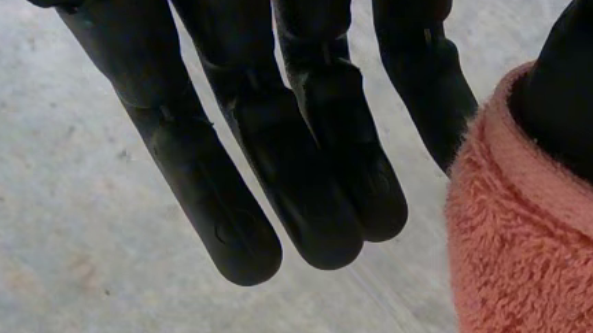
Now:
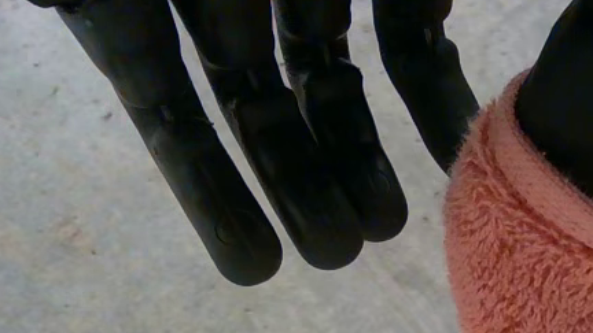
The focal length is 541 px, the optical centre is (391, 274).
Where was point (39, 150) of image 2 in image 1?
[54, 189]
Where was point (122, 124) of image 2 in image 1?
[138, 162]
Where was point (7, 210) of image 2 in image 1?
[21, 251]
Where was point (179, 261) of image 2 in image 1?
[194, 300]
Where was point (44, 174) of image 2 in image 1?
[59, 214]
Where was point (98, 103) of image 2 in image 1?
[114, 142]
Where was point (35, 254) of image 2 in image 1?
[48, 295]
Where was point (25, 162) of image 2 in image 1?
[40, 202]
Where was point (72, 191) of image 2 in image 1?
[86, 230]
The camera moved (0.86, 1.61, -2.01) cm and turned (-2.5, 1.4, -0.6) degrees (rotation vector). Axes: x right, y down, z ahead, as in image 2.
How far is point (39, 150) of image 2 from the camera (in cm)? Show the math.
Match in image 1: (54, 189)
Lens distortion: small
With the camera's turn undone = (54, 189) rotated by (2.5, -1.4, 0.6) degrees = (34, 159)
Parallax in y = 159 - 150 = 9 px, too small to triangulate
Estimated depth: about 59.8 cm
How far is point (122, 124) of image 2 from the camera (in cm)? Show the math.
Match in image 1: (138, 162)
Lens distortion: small
With the camera's turn undone = (138, 162) rotated by (2.5, -1.4, 0.6) degrees = (120, 133)
Parallax in y = 133 - 124 = 9 px, too small to triangulate
Estimated depth: about 62.6 cm
